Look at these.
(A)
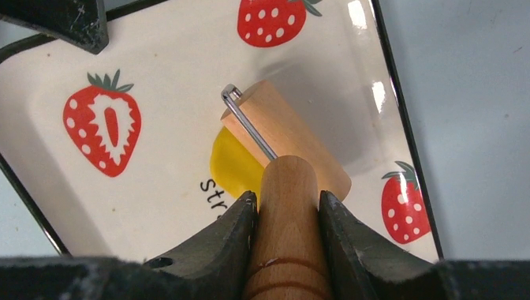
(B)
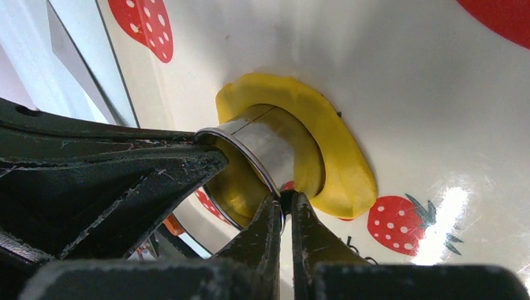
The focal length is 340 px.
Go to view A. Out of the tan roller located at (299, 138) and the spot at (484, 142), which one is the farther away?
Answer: the spot at (484, 142)
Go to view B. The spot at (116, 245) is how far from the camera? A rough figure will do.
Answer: 155 mm
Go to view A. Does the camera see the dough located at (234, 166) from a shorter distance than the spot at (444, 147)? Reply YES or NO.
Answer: YES
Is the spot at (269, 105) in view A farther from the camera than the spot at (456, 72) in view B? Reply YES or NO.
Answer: YES
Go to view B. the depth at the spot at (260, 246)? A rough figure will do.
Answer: 86 mm
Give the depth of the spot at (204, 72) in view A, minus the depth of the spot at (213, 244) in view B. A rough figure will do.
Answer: -75 mm
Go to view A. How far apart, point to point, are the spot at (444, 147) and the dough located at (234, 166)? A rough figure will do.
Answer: 189 mm
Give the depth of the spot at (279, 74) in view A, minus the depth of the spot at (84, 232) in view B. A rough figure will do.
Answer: 106 mm
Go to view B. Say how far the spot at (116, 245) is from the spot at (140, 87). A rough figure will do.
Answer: 120 mm
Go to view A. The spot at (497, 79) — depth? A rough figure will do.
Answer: 293 mm
